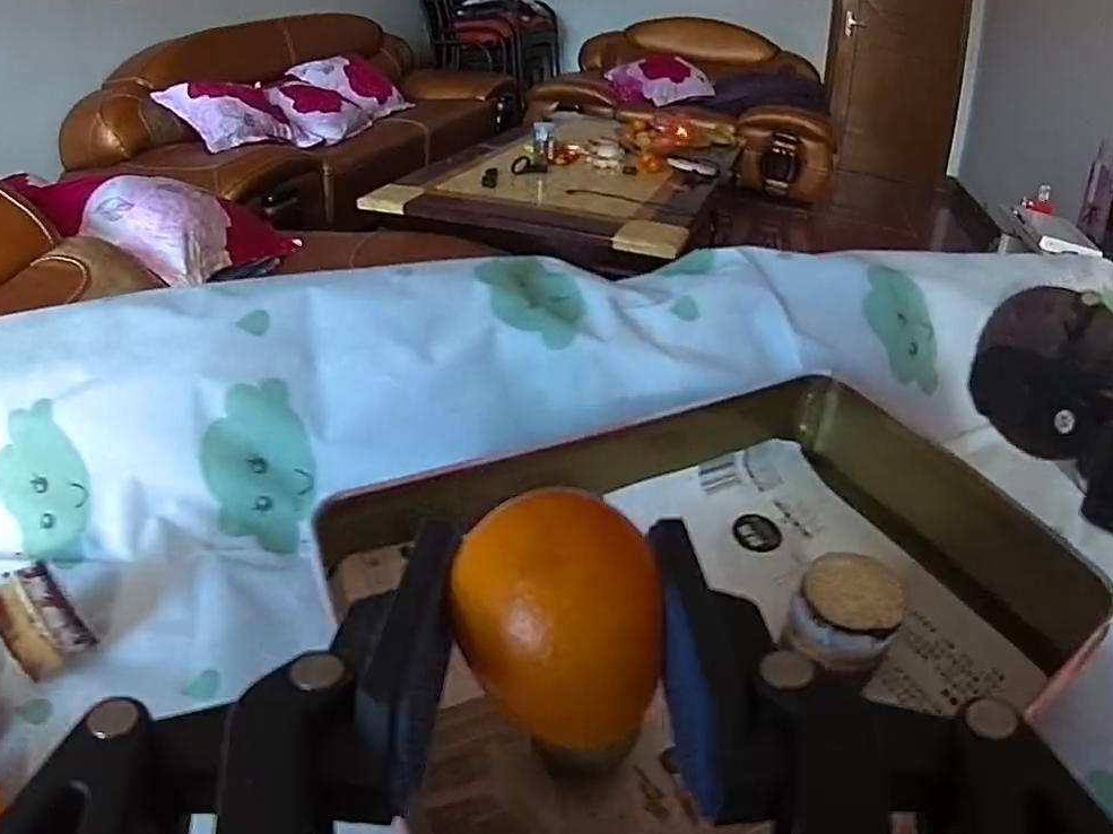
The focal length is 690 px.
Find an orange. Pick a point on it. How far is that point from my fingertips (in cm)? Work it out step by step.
Where the fingertips would meet: at (550, 546), depth: about 13.1 cm
Orange: at (556, 580), depth: about 9.3 cm
Ahead = object depth - fingertip depth = 9.3 - 13.1 = -3.8 cm
Right of the fingertips: about 0.1 cm
Down from the fingertips: about -0.5 cm
Total distance = sqrt(ahead^2 + right^2 + down^2) = sqrt((-3.8)^2 + 0.1^2 + (-0.5)^2) = 3.8 cm
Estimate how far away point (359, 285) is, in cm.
26.3
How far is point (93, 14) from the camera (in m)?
1.928
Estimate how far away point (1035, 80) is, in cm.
259.6
